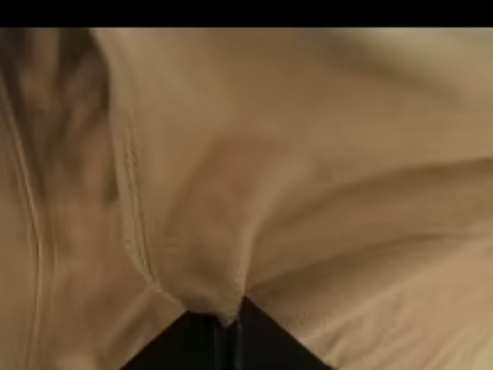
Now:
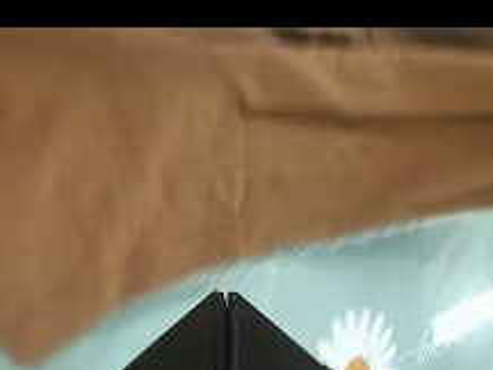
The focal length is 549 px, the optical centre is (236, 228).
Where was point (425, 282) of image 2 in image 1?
out of view
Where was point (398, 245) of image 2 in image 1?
out of view
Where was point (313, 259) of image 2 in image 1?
out of view
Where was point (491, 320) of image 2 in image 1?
out of view
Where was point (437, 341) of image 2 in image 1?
out of view
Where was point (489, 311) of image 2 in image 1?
out of view
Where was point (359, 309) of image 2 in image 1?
out of view
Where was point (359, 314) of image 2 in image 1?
out of view
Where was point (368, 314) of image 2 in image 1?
out of view
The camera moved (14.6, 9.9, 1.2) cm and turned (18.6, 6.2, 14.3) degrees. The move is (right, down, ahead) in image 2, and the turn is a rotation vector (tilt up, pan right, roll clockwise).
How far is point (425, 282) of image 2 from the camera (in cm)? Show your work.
Match in image 1: out of view, so can't triangulate
Depth by eye ≈ 49.1 cm
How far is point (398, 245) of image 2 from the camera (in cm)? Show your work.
Match in image 1: out of view, so can't triangulate
Depth by eye ≈ 46.2 cm
